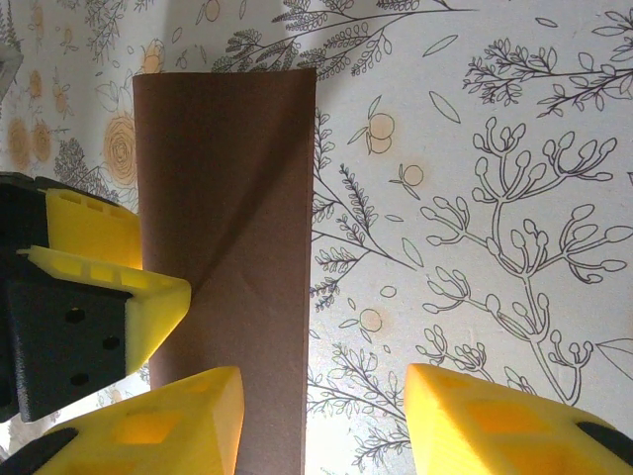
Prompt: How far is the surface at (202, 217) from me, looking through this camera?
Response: 0.178 m

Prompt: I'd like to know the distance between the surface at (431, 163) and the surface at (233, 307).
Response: 0.110 m

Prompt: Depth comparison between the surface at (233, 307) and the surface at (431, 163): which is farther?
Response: the surface at (233, 307)

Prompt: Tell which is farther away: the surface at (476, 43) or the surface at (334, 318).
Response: the surface at (334, 318)

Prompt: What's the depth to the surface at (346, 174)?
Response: 0.142 m

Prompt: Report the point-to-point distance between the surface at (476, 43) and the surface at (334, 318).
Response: 0.105 m

